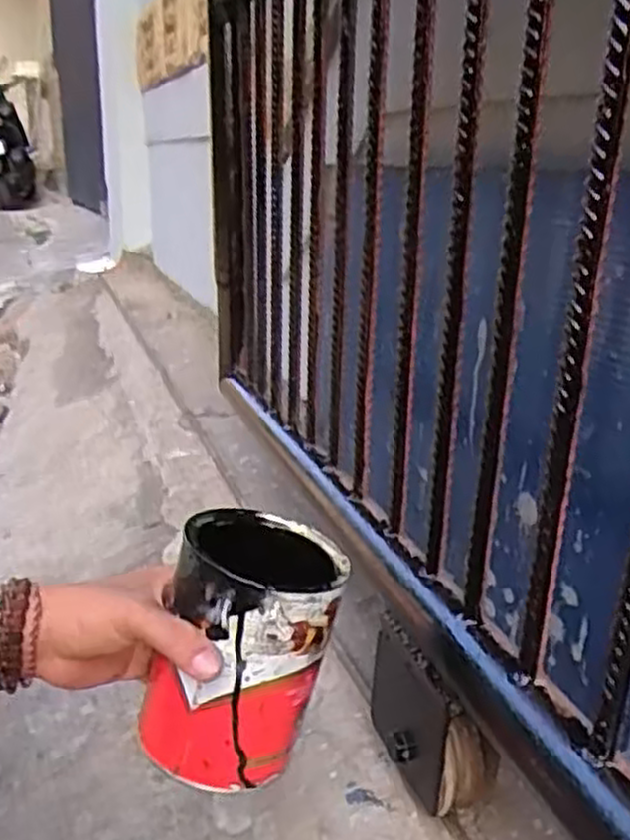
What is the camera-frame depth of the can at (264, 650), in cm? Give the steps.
Edges: (279, 516), (195, 788)
Real size across the view ~ 17.4 cm
Apparent size = sqrt((279 - 195)**2 + (788 - 516)**2) = 285 px
Focal length ~ 780 px
Depth = focal length * real size / apparent size = 780 * 17.4 / 285 = 47.6 cm
